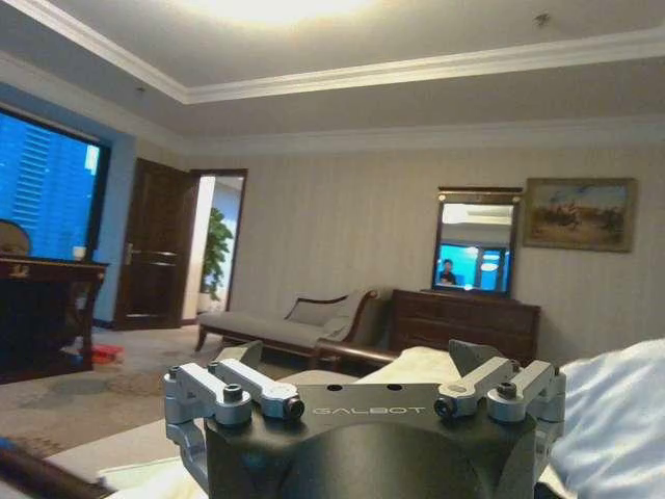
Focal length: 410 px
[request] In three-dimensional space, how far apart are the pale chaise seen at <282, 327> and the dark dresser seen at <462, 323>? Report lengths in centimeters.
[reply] approx. 157 cm
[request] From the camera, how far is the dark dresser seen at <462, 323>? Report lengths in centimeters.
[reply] approx. 322 cm
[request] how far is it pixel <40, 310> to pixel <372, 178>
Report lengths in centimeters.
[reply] approx. 302 cm
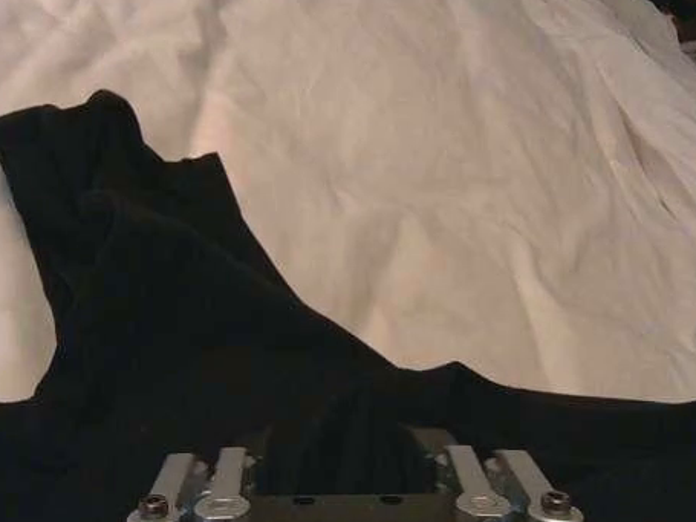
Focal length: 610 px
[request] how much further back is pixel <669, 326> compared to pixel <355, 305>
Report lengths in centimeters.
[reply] approx. 26 cm
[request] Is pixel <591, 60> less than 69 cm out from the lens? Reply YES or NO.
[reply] NO
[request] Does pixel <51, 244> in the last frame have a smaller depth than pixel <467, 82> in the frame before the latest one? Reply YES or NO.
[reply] YES
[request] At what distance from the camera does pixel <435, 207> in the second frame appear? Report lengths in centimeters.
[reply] approx. 51 cm
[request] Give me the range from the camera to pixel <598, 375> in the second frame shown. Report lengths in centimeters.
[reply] approx. 49 cm
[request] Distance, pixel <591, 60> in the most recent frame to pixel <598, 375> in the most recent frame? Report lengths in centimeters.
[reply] approx. 83 cm
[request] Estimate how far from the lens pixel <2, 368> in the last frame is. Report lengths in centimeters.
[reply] approx. 22 cm
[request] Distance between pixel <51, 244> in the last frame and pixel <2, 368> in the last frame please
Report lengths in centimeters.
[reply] approx. 6 cm
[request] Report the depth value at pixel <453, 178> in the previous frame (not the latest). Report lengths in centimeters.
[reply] approx. 383 cm
